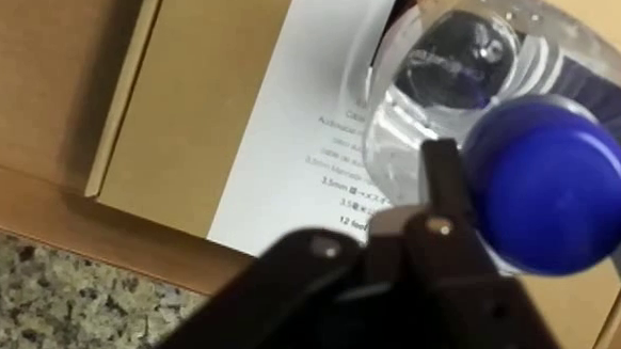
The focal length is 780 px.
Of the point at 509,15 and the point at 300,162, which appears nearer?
the point at 509,15

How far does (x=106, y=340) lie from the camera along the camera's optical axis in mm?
390

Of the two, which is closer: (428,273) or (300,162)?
(428,273)

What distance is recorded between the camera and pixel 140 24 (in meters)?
0.314

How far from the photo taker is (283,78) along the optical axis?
316 mm

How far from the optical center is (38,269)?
0.381 meters

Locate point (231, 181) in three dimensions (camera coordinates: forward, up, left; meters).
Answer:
(0.330, -0.003, 0.032)

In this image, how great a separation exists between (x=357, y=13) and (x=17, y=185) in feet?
0.544

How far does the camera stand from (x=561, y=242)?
0.144 meters

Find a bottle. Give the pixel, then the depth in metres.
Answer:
[513, 131], 0.146 metres

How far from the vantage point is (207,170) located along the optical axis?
32.9 cm

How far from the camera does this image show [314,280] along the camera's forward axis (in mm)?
115

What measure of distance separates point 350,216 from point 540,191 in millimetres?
189

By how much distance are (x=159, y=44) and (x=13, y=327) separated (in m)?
0.164

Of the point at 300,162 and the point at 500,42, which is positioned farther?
the point at 300,162

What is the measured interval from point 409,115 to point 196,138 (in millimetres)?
141

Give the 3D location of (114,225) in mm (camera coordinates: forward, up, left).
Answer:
(347, -21, 83)

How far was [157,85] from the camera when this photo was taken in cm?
32.1
